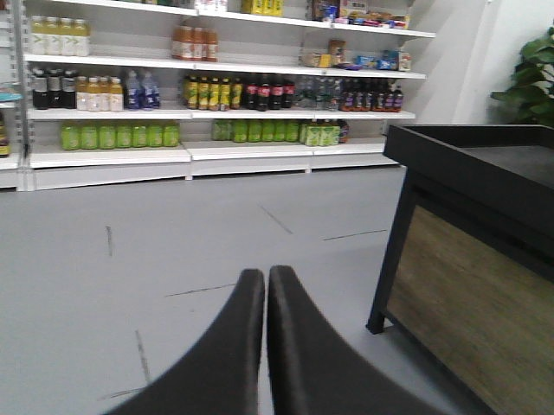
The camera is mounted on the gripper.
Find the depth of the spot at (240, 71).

The camera is separated from the spot at (240, 71) by 271 cm.

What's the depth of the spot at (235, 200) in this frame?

Along the camera's viewing axis, the spot at (235, 200) is 250 cm out.

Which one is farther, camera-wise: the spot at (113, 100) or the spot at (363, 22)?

Of the spot at (113, 100) and the spot at (363, 22), the more distant from the viewpoint is the spot at (363, 22).

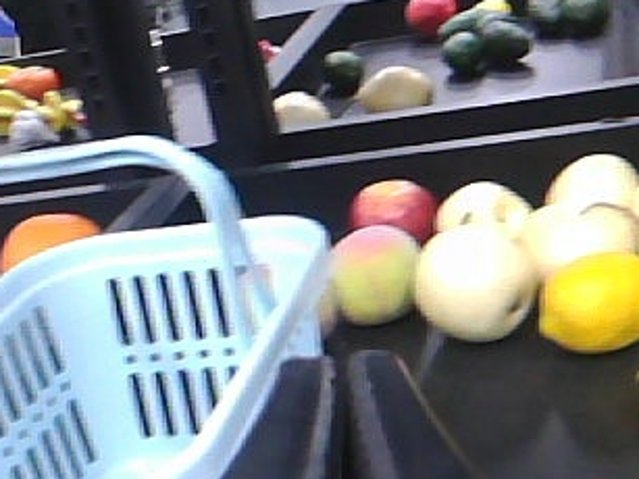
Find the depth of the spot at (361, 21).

The camera is separated from the spot at (361, 21) by 172 cm.

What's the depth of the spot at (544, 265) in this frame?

Along the camera's viewing axis, the spot at (544, 265) is 73 cm out.

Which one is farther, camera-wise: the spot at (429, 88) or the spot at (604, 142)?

Of the spot at (429, 88) and the spot at (604, 142), the more distant from the viewpoint is the spot at (429, 88).

